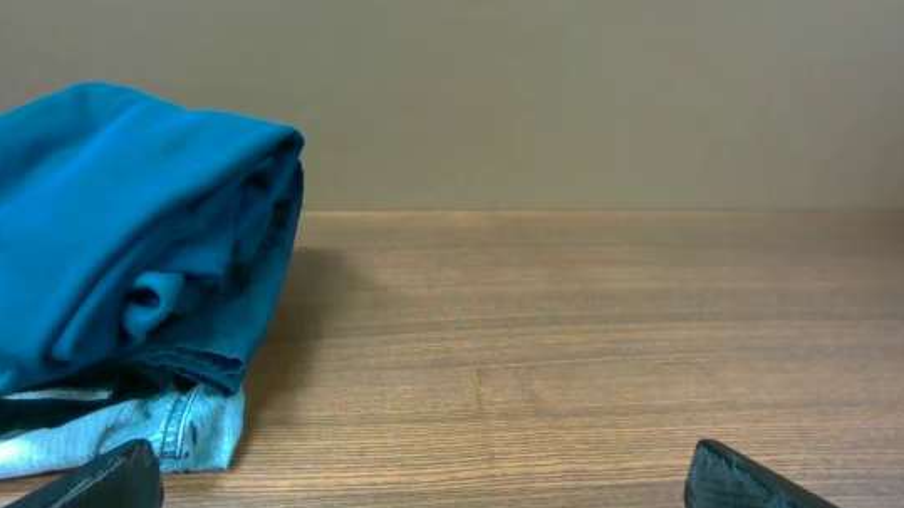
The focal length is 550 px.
1. how far r the fingers from the blue fabric @ (83, 217)
28.2 cm
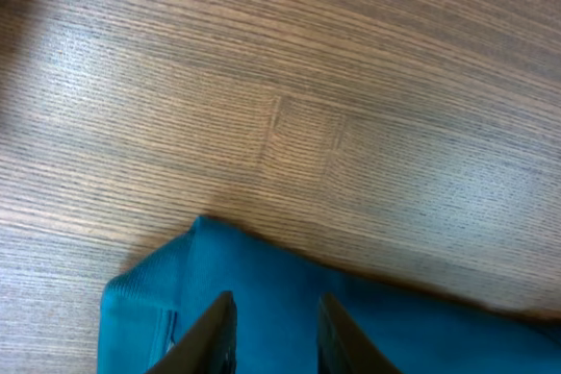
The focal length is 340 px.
2. how far r the fingers from the blue fabric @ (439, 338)
15.6 cm
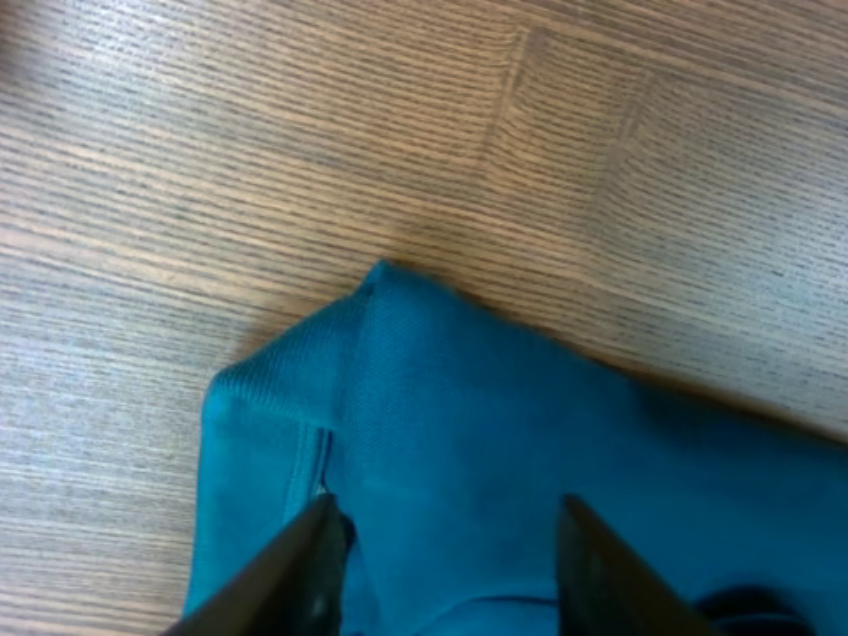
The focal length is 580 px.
3. how far r the fingers from the blue fabric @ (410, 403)
6.6 cm
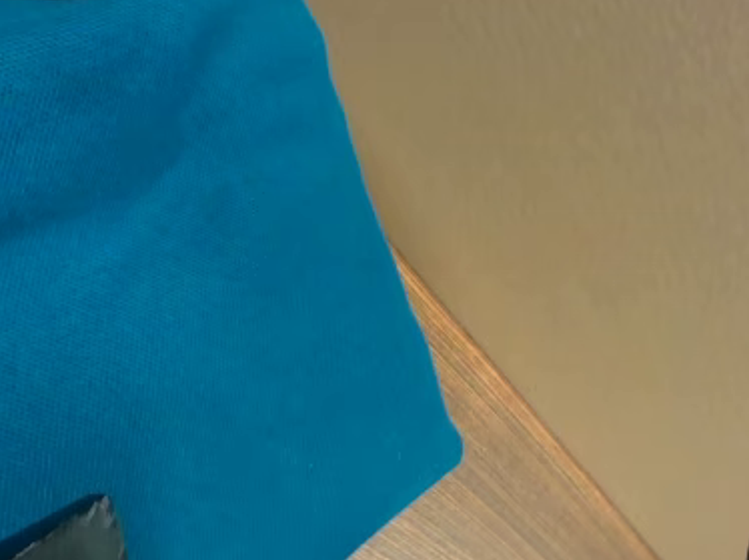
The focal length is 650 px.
4. how far r the fingers from the blue fabric @ (109, 319)
10.9 cm
